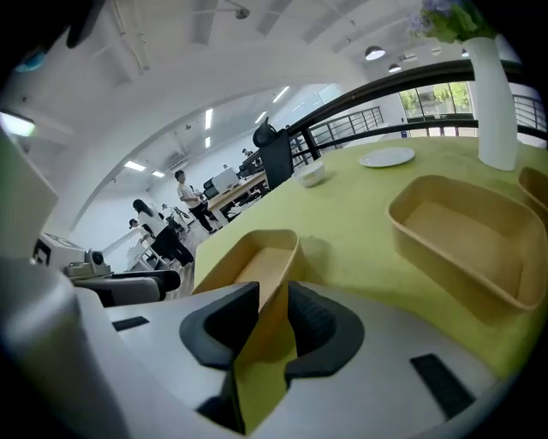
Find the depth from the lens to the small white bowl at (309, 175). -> The camera is 321 mm from the small white bowl at (309, 175).
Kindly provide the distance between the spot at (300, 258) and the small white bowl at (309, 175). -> 246 mm
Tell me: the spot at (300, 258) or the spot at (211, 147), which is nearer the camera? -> The spot at (300, 258), I think.
